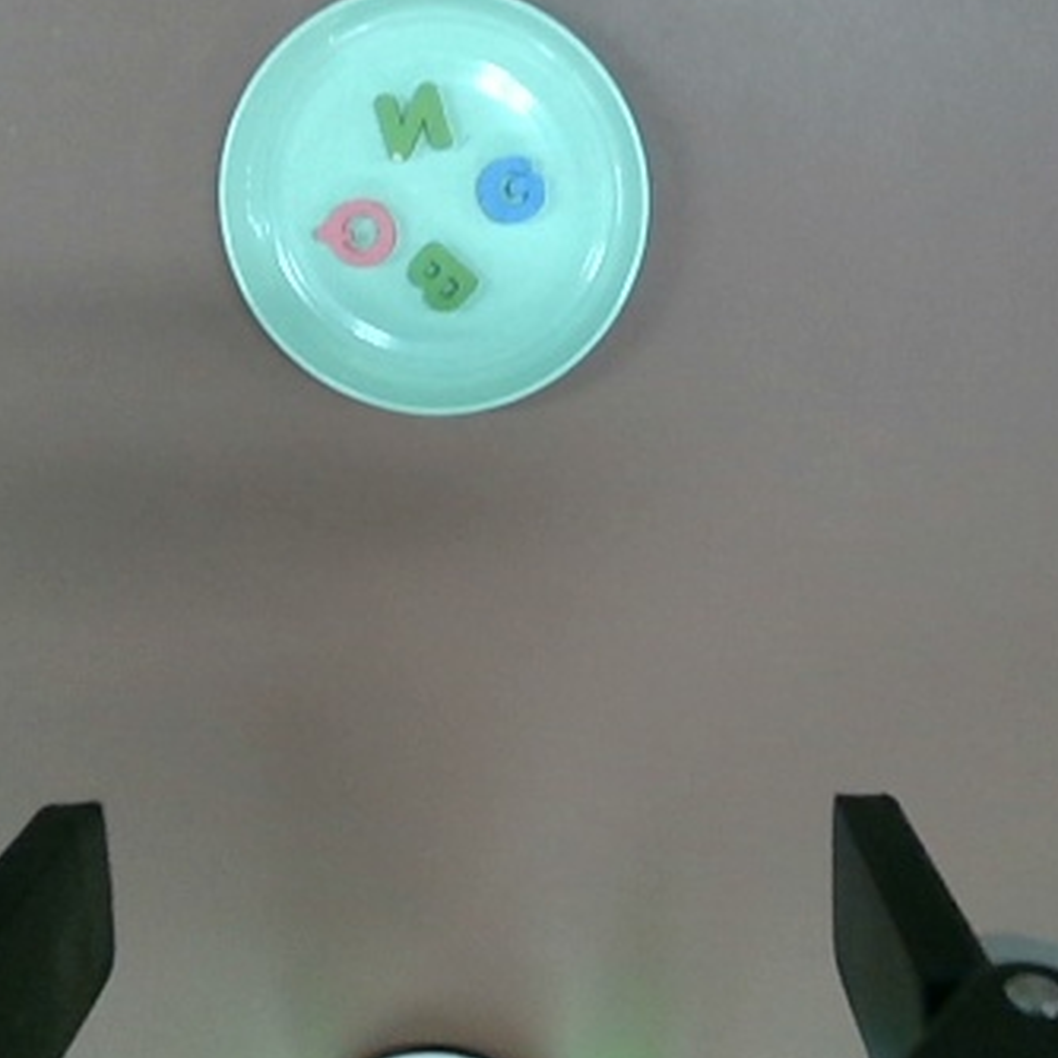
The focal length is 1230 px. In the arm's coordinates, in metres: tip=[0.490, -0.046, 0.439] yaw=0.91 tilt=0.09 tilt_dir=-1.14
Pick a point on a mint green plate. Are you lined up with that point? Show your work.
Mint green plate: pixel (435, 178)
Where the gripper would land: (559, 319)
Gap right in the image ≈ -0.058 m
Gap up in the image ≈ 0.066 m
Image right, in the arm's axes = (cos(yaw), sin(yaw)) = (cos(0.91), sin(0.91)) = (0.614, 0.790)
Image up, in the arm's axes = (-sin(yaw), cos(yaw)) = (-0.790, 0.614)
Move = gap right × image right + gap up × image up = -0.058 × (0.614, 0.790) + 0.066 × (-0.790, 0.614) = (-0.088, -0.005) m
New position = tip + move = (0.490, -0.046) + (-0.088, -0.005) = (0.402, -0.051) m
Length of the move = √((-0.088)² + (-0.005)²) = 0.088 m
Lined up (within 0.02 m)? 0.088 ≥ 0.02, so no
